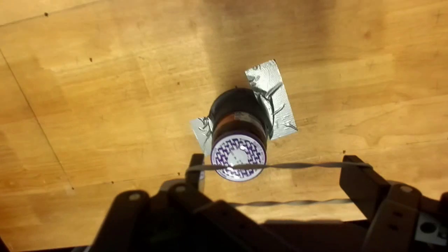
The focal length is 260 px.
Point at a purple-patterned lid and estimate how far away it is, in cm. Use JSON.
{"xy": [238, 149], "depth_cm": 29.0}
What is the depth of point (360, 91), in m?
0.395
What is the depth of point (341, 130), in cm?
42.2
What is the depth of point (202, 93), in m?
0.418
